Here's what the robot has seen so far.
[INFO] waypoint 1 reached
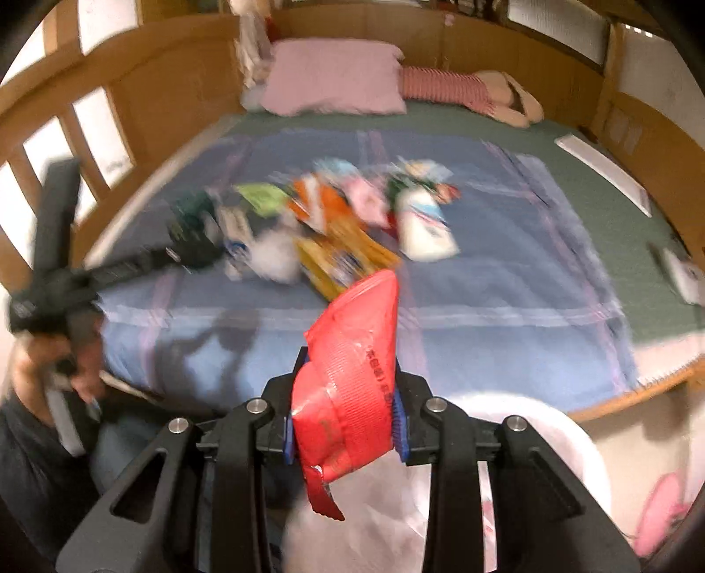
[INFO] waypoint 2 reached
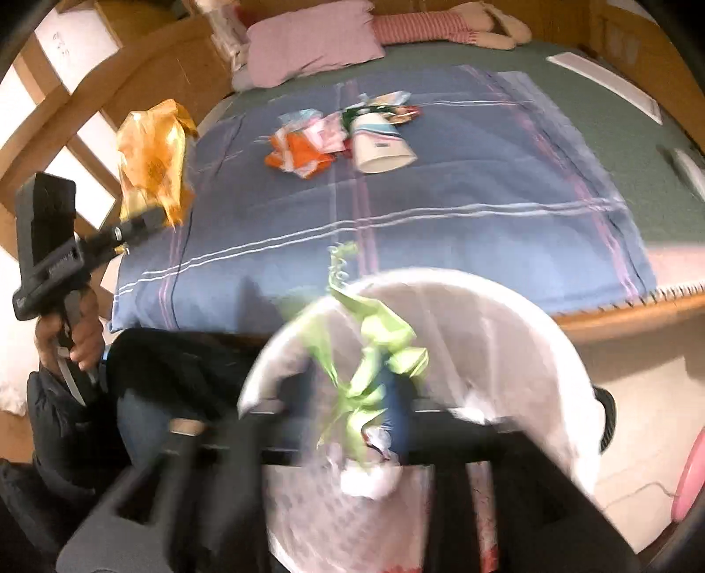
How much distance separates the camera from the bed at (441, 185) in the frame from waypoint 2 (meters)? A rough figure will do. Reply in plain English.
0.33 meters or so.

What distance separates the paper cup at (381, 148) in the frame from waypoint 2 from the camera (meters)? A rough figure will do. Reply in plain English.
I'd estimate 0.33 meters.

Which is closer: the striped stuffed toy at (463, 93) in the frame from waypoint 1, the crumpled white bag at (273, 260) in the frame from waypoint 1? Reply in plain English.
The nearer one is the crumpled white bag.

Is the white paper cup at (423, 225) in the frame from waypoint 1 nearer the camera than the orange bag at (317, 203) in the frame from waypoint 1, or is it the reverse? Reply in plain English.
That would be the white paper cup.

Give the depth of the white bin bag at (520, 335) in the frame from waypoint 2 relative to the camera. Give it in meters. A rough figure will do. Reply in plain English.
Close to 0.16 meters.

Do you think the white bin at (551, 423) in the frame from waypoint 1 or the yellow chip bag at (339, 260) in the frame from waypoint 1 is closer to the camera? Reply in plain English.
Closer: the white bin

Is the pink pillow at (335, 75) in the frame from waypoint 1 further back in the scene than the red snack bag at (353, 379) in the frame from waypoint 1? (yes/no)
yes

